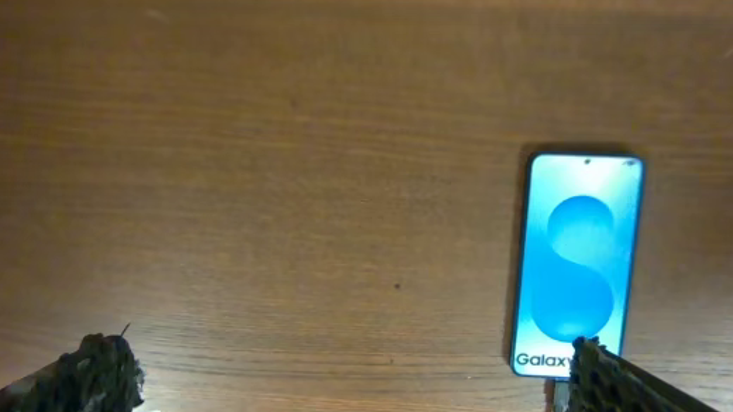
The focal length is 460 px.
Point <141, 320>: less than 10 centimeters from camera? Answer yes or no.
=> No.
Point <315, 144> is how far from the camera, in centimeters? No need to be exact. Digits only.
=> 31
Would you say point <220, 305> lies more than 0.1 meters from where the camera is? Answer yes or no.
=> Yes.
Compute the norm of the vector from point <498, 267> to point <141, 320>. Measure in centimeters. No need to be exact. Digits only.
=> 26
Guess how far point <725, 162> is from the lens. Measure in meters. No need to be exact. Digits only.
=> 0.31
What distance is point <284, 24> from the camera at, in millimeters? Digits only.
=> 302
